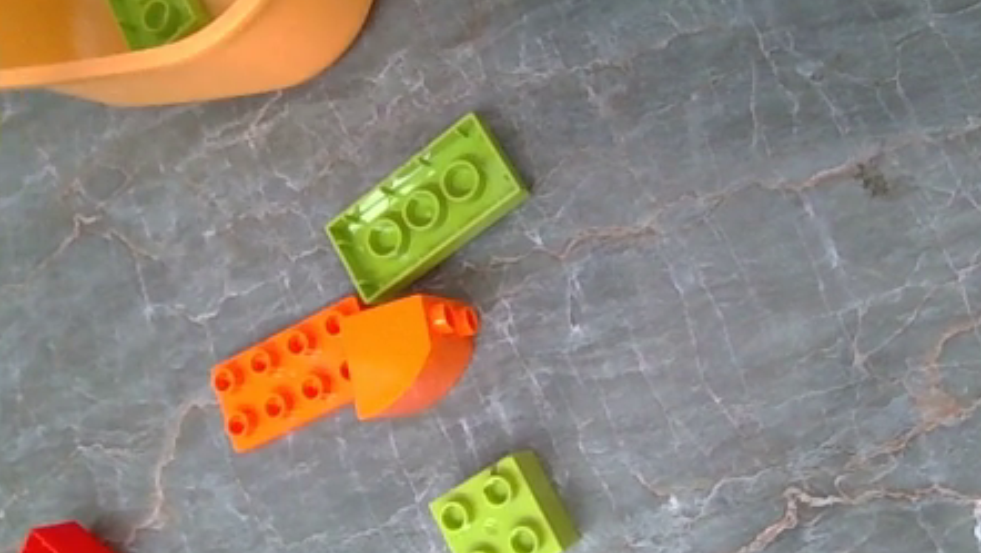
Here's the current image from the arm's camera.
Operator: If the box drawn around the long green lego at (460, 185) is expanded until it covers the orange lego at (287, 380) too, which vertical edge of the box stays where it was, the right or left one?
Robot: right
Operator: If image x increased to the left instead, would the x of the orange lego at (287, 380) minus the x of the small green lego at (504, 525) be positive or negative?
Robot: positive
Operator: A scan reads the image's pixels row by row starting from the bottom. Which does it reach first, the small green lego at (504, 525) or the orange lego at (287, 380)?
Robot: the small green lego
